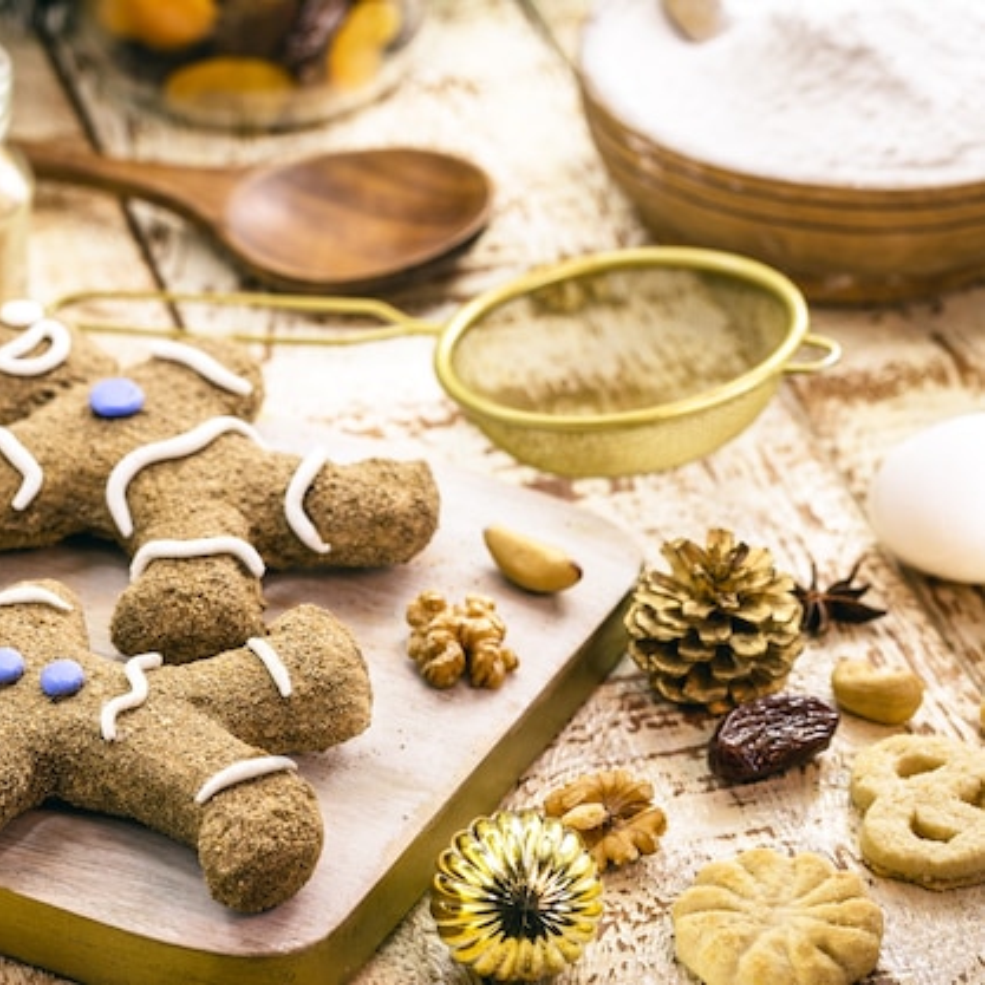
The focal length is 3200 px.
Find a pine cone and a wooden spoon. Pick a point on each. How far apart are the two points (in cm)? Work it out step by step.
Pine cone: at (714, 624), depth ≈ 62.7 cm
Wooden spoon: at (268, 199), depth ≈ 77.0 cm
Difference in the image plane ≈ 12.9 cm
Depth difference = 77.0 - 62.7 = 14.3 cm
Distance = √(difference in the image plane² + depth difference²) = √(12.9² + 14.3²) = 19.3 cm
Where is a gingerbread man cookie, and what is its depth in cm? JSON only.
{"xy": [57, 728], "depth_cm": 58.1}
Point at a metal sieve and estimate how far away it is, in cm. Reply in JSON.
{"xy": [594, 353], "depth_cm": 72.8}
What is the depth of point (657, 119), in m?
0.732
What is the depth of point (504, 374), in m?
0.713
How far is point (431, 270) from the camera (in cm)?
75.2
